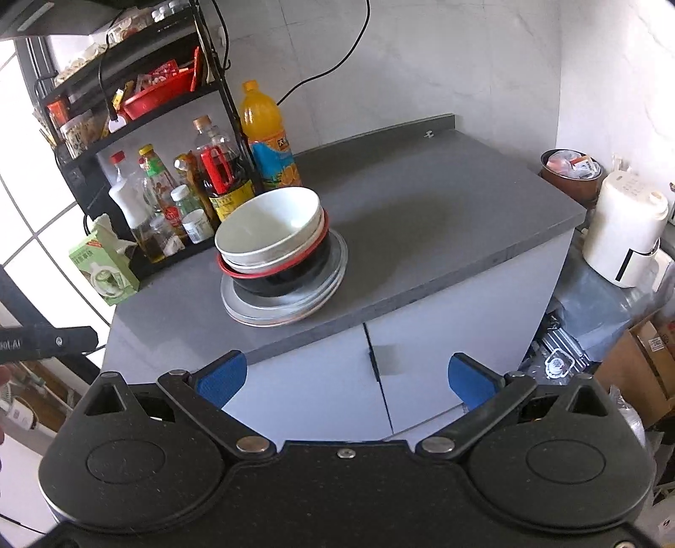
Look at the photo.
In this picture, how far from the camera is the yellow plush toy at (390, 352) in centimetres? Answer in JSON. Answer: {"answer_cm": null}
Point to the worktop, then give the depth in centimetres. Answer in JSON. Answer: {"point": [422, 219], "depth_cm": 55.9}
